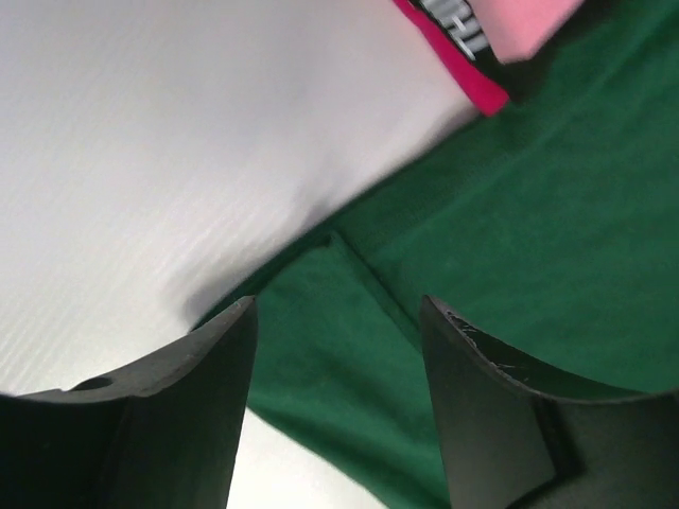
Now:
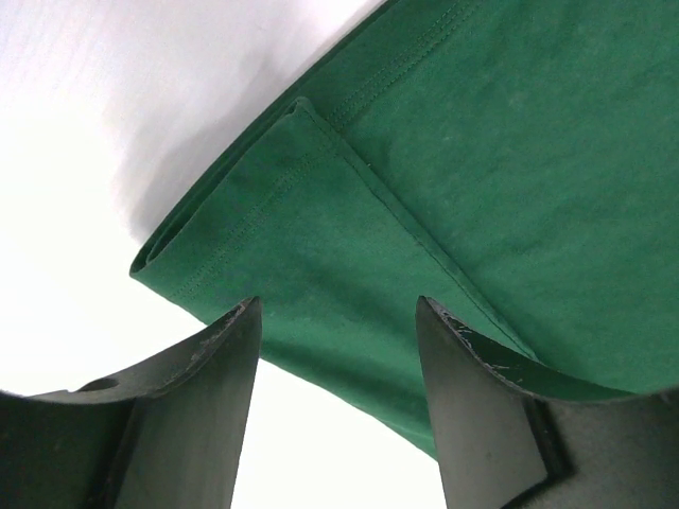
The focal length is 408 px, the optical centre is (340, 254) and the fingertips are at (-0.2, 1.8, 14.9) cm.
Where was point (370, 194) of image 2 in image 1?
[380, 309]
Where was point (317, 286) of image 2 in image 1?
[328, 374]
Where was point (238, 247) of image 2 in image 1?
[269, 339]
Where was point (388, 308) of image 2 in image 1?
[385, 394]
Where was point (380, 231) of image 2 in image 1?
[385, 335]
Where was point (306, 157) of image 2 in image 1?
[331, 274]
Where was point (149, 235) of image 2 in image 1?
[195, 318]
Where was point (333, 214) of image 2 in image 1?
[348, 318]
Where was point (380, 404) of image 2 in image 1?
[370, 476]
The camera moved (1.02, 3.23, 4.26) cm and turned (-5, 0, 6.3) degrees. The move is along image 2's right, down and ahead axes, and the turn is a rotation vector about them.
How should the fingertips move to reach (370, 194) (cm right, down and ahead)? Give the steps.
Match in image 1: (380, 309)
Lens distortion: small
Without the rotation = (380, 309) rotated by (5, 0, -6.3) degrees = (384, 268)
Parallax in y = 268 − 194 = 74 px
Pixels from centre = 268 − 254 = 14 px
Depth = (focal length × move down − pixels from centre × move ahead) ÷ parallax = (408 × 3.23 − 14 × 4.26) ÷ 74 = (1317.84 − 59.64) ÷ 74 = 1258.2 ÷ 74 = 17.0 cm
Right of the camera = (x − centre x) × depth ÷ focal length = (370 − 340) × 17.0 ÷ 408 = 1.2 cm
Down from the camera = (y − centre y) × depth ÷ focal length = (194 − 254) × 17.0 ÷ 408 = -2.5 cm
Offset = (right, down, depth) − fingertips = (1.2, -2.5, 17.0) − (-0.2, 1.8, 14.9) = (1.4, -4.3, 2.1) cm
Between the fingers? no
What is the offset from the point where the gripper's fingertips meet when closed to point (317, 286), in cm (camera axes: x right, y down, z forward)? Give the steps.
Match in image 1: (328, 374)
Lens distortion: small
Without the rotation = (328, 374) rotated by (5, 0, -6.3) degrees = (339, 337)
Parallax in y = 337 − 286 = 51 px
Pixels from centre = 337 − 254 = 83 px
Depth = (focal length × move down − pixels from centre × move ahead) ÷ parallax = (408 × 3.23 − 83 × 4.26) ÷ 51 = (1317.84 − 353.58) ÷ 51 = 964.26 ÷ 51 = 18.9 cm
Right of the camera = (x − centre x) × depth ÷ focal length = (317 − 340) × 18.9 ÷ 408 = -1.1 cm
Down from the camera = (y − centre y) × depth ÷ focal length = (286 − 254) × 18.9 ÷ 408 = 1.5 cm
Offset = (right, down, depth) − fingertips = (-1.1, 1.5, 18.9) − (-0.2, 1.8, 14.9) = (-0.9, -0.3, 4.0) cm
Between the fingers? no
